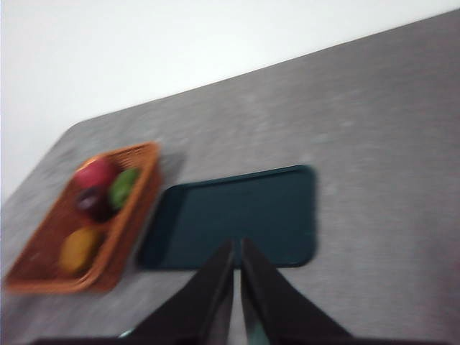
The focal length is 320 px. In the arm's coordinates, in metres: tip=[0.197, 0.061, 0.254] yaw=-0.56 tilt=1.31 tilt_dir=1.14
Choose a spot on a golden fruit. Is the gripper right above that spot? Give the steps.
Golden fruit: pixel (80, 248)
Where the gripper would land: below the picture
Error right in the picture ≈ -0.328 m
Error up in the picture ≈ 0.228 m
Picture right, in the arm's axes = (cos(yaw), sin(yaw)) = (cos(-0.56), sin(-0.56)) = (0.847, -0.531)
Picture up, in the arm's axes = (-sin(yaw), cos(yaw)) = (0.531, 0.847)
Move = error right * picture right + error up * picture up = -0.328 * (0.847, -0.531) + 0.228 * (0.531, 0.847) = (-0.157, 0.367) m
New position = tip + move = (0.197, 0.061) + (-0.157, 0.367) = (0.040, 0.428) m
Distance to move = sqrt((-0.157)^2 + 0.367^2) = 0.399 m
Lined up (within 0.02 m)? 0.399 >= 0.02, so no
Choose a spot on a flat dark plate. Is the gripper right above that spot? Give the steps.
Flat dark plate: pixel (237, 216)
Where the gripper would land: below the picture
Error right in the picture ≈ -0.101 m
Error up in the picture ≈ 0.247 m
Picture right, in the arm's axes = (cos(yaw), sin(yaw)) = (cos(-0.56), sin(-0.56)) = (0.847, -0.531)
Picture up, in the arm's axes = (-sin(yaw), cos(yaw)) = (0.531, 0.847)
Move = error right * picture right + error up * picture up = -0.101 * (0.847, -0.531) + 0.247 * (0.531, 0.847) = (0.046, 0.263) m
New position = tip + move = (0.197, 0.061) + (0.046, 0.263) = (0.243, 0.324) m
Distance to move = sqrt(0.046^2 + 0.263^2) = 0.267 m
Lined up (within 0.02 m)? 0.267 >= 0.02, so no
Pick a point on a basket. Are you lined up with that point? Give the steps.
Basket: pixel (126, 216)
Where the gripper would land: below the picture
Error right in the picture ≈ -0.250 m
Error up in the picture ≈ 0.253 m
Picture right, in the arm's axes = (cos(yaw), sin(yaw)) = (cos(-0.56), sin(-0.56)) = (0.847, -0.531)
Picture up, in the arm's axes = (-sin(yaw), cos(yaw)) = (0.531, 0.847)
Move = error right * picture right + error up * picture up = -0.250 * (0.847, -0.531) + 0.253 * (0.531, 0.847) = (-0.077, 0.347) m
New position = tip + move = (0.197, 0.061) + (-0.077, 0.347) = (0.120, 0.408) m
Distance to move = sqrt((-0.077)^2 + 0.347^2) = 0.355 m
Lined up (within 0.02 m)? 0.355 >= 0.02, so no
